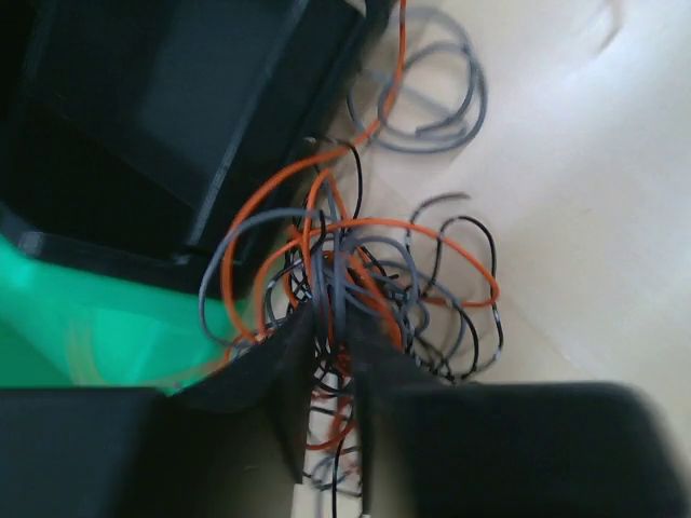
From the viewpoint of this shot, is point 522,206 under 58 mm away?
No

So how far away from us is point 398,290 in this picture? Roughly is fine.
It's about 148 mm away.

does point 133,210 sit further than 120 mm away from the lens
Yes

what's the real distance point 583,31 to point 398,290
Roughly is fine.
Estimated: 100 mm.

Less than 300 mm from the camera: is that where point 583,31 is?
Yes

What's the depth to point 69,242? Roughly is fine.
Point 69,242 sits about 120 mm away.

